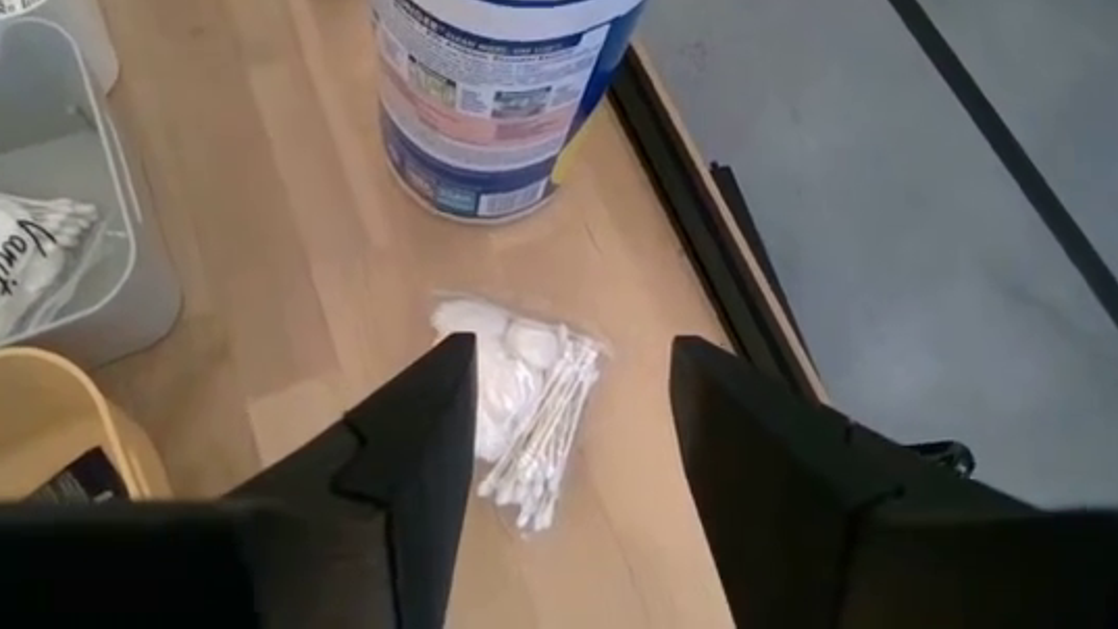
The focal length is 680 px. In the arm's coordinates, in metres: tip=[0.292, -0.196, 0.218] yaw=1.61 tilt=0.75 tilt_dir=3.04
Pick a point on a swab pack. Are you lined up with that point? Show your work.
Swab pack: pixel (531, 396)
Going straight down, the gripper lands at: (477, 471)
Offset right in the picture: about 0.023 m
Offset up in the picture: about 0.032 m
Picture right, in the arm's axes = (cos(yaw), sin(yaw)) = (cos(1.61), sin(1.61)) = (-0.039, 0.999)
Picture up, in the arm's axes = (-sin(yaw), cos(yaw)) = (-0.999, -0.039)
Move = offset right * picture right + offset up * picture up = 0.023 * (-0.039, 0.999) + 0.032 * (-0.999, -0.039) = (-0.033, 0.022) m
New position = tip + move = (0.292, -0.196) + (-0.033, 0.022) = (0.259, -0.174) m
Distance to move = sqrt((-0.033)^2 + 0.022^2) = 0.040 m
Lined up (within 0.02 m)? 0.040 >= 0.02, so no
